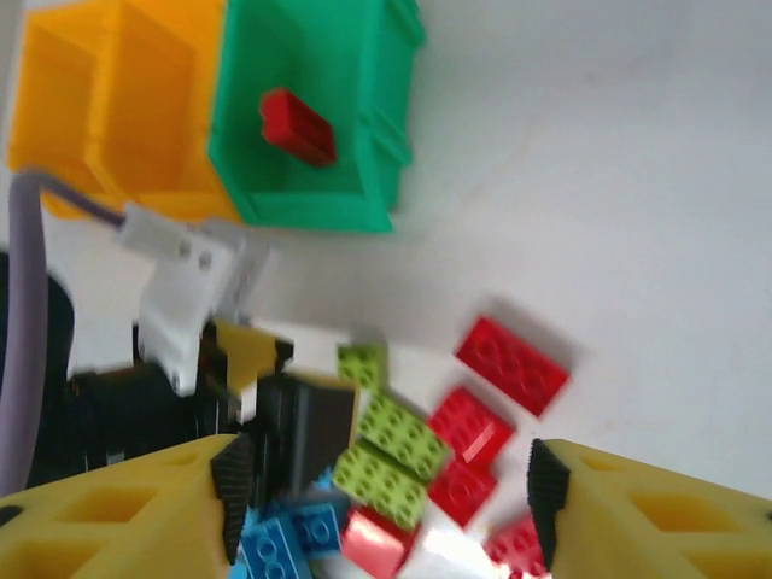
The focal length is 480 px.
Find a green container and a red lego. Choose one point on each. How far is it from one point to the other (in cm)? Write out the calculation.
Green container: at (341, 53), depth ≈ 36.9 cm
Red lego: at (491, 350), depth ≈ 29.0 cm
Difference in the image plane ≈ 24.3 cm
Depth difference = 36.9 - 29.0 = 7.9 cm
Straight-line distance = sqrt(difference in the image plane^2 + depth difference^2) = sqrt(24.3^2 + 7.9^2) = 25.6 cm
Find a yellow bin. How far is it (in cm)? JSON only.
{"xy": [118, 77], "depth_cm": 37.3}
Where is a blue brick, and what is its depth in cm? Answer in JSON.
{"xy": [272, 548], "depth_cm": 31.7}
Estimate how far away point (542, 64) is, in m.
0.308
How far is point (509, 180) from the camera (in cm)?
31.2
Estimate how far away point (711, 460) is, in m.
0.255
